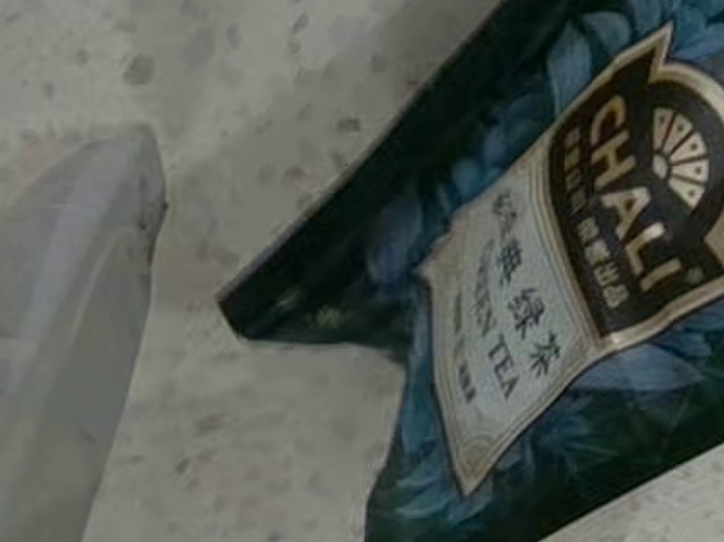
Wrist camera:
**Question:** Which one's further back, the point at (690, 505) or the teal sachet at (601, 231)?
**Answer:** Depth comparison of the point at (690, 505) and the teal sachet at (601, 231): the farther is the point at (690, 505).

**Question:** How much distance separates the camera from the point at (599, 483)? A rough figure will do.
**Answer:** Relative to the camera, the point at (599, 483) sits at a depth of 143 mm.

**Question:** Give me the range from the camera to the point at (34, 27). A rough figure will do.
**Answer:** Looking through the camera, the point at (34, 27) is about 142 mm away.

